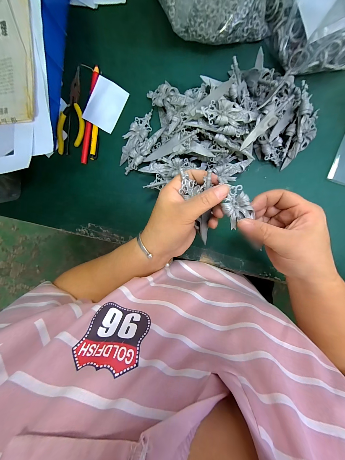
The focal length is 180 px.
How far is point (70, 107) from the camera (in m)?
0.300
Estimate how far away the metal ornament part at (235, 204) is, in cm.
20.2
